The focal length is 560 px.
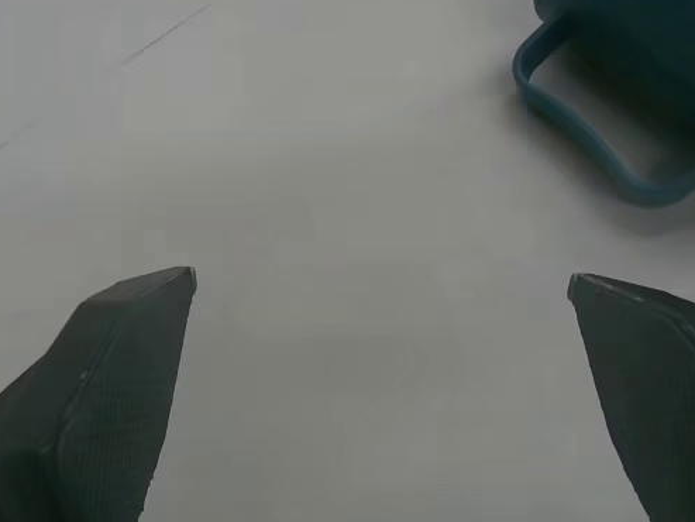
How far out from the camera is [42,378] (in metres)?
0.063

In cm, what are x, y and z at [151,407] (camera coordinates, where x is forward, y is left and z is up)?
(8.0, 2.8, -2.1)

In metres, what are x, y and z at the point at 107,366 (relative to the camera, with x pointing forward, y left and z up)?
(0.066, 0.029, -0.013)

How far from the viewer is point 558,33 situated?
0.194 meters

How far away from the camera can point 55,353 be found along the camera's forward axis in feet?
0.219

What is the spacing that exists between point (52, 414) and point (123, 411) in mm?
12

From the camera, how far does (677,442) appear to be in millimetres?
70

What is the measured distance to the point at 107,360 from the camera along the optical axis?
66mm

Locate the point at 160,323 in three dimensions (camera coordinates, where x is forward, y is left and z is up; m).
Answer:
(0.084, 0.028, -0.010)

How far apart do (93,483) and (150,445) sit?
0.65 inches

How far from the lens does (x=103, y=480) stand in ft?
0.213

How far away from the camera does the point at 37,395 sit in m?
0.061

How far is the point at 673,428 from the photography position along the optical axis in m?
0.071

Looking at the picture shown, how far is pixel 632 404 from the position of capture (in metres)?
0.081
